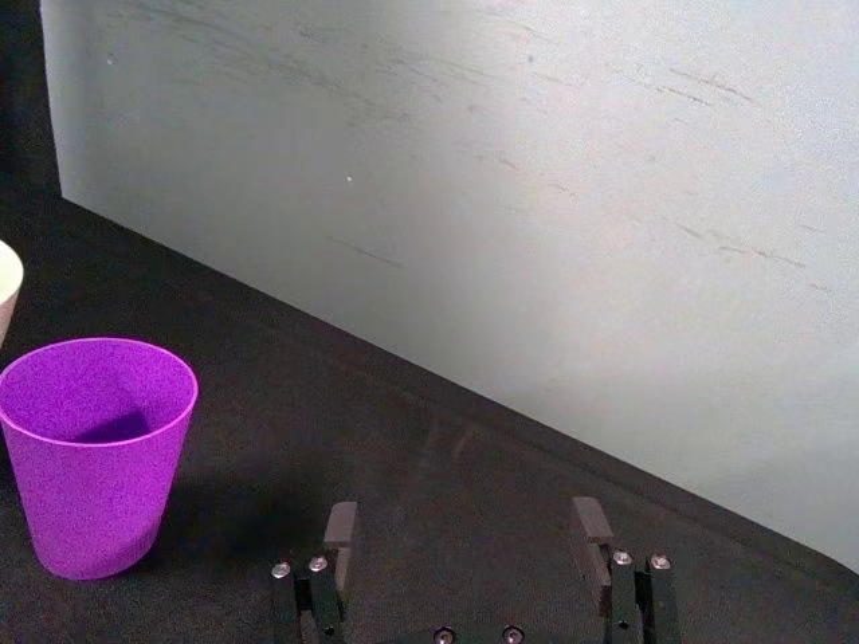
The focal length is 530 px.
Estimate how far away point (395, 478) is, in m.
0.328
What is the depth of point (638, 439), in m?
0.726
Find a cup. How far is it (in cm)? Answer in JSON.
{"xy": [93, 458], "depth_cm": 16.9}
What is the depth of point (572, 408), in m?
0.741
